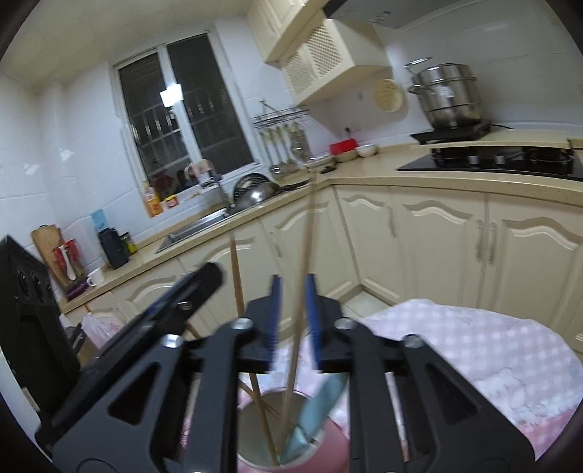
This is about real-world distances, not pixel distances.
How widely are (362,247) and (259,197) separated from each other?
1.999 feet

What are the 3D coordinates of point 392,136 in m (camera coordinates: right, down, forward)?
(0.650, -0.574, 1.296)

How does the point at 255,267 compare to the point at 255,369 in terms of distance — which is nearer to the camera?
the point at 255,369

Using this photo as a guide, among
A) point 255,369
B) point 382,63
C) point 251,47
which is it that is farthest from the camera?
point 251,47

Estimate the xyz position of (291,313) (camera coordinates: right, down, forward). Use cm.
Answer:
(-1.1, 50.4, 119.3)

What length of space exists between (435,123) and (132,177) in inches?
68.59

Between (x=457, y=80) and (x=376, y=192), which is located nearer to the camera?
(x=457, y=80)

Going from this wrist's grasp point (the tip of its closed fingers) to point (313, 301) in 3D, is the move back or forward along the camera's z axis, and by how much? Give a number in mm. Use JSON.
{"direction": "back", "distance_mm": 36}

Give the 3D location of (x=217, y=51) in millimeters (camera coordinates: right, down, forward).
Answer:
(-605, -1367, 1319)

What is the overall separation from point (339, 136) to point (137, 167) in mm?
1602

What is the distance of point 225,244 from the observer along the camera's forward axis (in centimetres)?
100.0

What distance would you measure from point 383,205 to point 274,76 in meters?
1.339

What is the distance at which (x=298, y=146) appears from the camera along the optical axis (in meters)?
1.637

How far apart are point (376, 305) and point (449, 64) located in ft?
4.207

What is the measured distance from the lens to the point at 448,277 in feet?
2.225

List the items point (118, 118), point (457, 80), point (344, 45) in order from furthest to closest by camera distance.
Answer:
point (118, 118) → point (344, 45) → point (457, 80)

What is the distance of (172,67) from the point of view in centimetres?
124.1

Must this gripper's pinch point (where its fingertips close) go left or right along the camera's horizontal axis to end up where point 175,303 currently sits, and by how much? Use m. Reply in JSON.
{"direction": "left", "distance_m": 0.057}

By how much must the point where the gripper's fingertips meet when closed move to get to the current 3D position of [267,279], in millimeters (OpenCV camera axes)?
(-130, 241, 977)

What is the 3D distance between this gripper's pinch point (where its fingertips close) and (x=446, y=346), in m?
0.244

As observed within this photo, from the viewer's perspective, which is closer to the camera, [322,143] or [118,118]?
[118,118]

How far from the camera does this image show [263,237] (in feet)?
3.495

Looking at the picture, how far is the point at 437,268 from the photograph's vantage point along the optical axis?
717 millimetres

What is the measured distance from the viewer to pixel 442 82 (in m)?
0.546

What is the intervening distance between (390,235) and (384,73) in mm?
988

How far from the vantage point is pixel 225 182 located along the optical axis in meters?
1.525

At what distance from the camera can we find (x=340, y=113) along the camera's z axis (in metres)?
1.621
